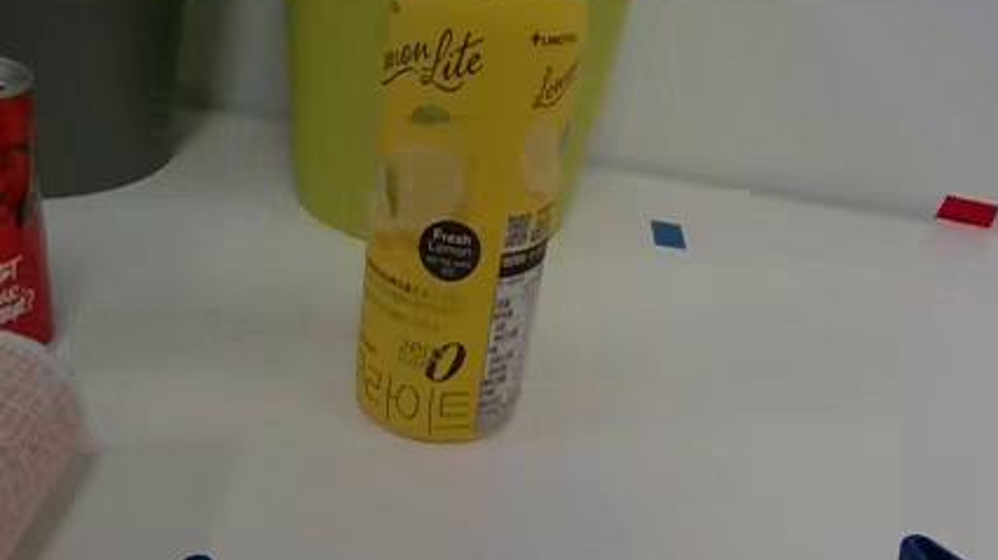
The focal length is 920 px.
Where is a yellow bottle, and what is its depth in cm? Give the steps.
Position in the image: (469, 190)
Edge pixels: (379, 116), (562, 142)
Apparent span = √((562 - 379)² + (142 - 116)²) = 185 px
Real span ≈ 5.8 cm
Depth = focal length × real span / apparent span = 920 × 5.8 / 185 = 28.8 cm
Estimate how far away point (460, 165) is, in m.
0.282
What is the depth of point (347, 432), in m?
0.338
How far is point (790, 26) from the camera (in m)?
0.594
